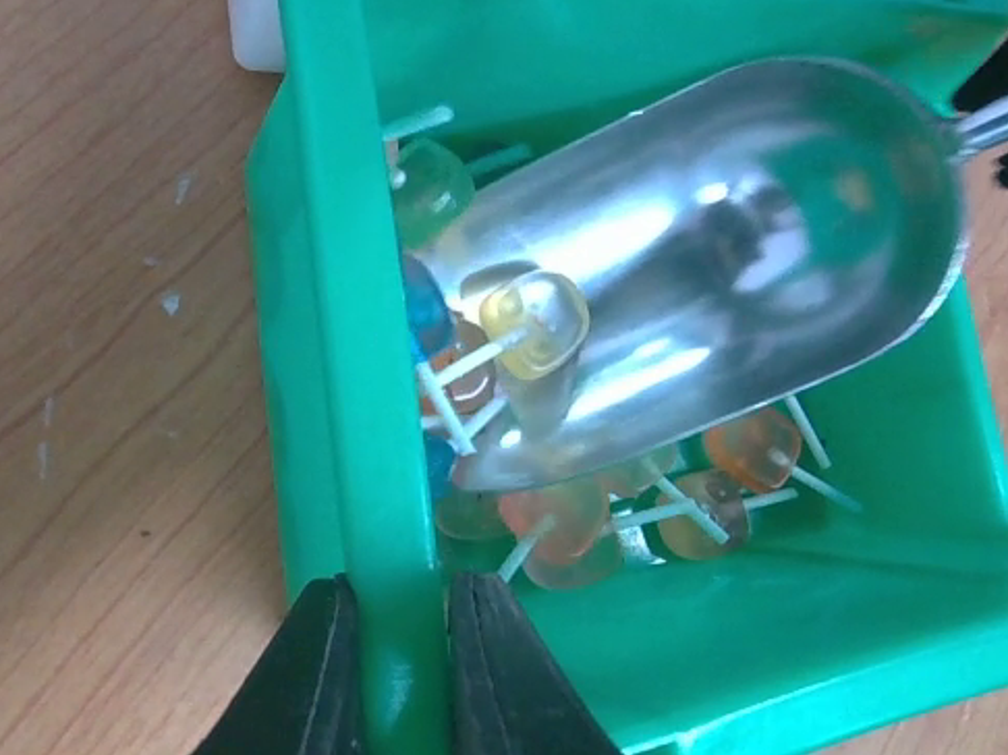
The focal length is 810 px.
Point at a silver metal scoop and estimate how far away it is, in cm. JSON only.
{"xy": [758, 229], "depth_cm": 14.5}
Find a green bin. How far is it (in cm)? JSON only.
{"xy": [538, 19], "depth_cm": 12.9}
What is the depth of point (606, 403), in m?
0.147
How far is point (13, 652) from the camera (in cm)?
14.2
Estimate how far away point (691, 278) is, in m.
0.147
